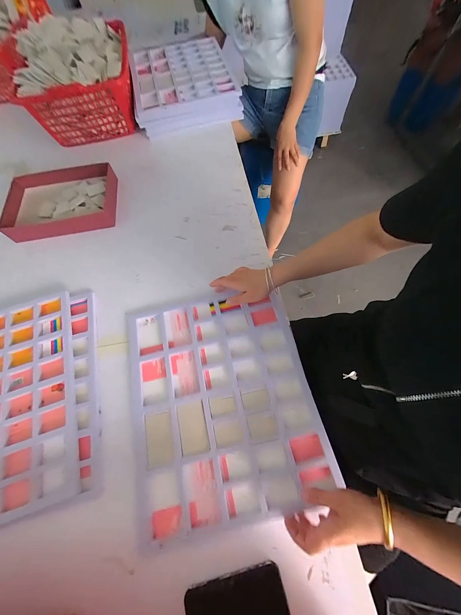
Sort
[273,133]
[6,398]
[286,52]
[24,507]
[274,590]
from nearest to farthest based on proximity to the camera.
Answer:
[274,590] < [24,507] < [6,398] < [286,52] < [273,133]

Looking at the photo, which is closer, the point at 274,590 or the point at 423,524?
the point at 423,524

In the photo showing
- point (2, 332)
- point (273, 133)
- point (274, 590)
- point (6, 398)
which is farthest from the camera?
point (273, 133)

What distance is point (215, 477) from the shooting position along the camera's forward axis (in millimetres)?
407

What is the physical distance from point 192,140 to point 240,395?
86.0cm

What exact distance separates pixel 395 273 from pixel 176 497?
1.356 meters

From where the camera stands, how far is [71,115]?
2.391ft

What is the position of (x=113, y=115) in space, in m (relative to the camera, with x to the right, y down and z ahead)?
(-0.387, -0.634, 0.760)

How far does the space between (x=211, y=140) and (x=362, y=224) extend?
0.710 meters

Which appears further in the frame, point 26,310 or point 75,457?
point 26,310

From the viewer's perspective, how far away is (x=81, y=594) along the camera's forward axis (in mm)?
383

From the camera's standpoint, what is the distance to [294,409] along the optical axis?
436 millimetres

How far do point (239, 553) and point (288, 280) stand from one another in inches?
18.33

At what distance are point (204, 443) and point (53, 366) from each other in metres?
0.363

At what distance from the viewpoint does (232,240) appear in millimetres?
625

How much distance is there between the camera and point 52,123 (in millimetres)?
747

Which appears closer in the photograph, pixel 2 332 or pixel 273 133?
pixel 2 332

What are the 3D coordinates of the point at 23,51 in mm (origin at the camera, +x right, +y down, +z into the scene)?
(-655, -812, 729)

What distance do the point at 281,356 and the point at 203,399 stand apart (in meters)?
0.183

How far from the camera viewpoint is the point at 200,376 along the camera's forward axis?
0.479 metres

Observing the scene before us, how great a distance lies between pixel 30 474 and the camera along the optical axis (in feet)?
1.376

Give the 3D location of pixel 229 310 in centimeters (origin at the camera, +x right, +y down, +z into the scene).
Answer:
(-0.2, 0.6, 53.6)

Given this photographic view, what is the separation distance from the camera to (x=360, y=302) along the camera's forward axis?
1.299m
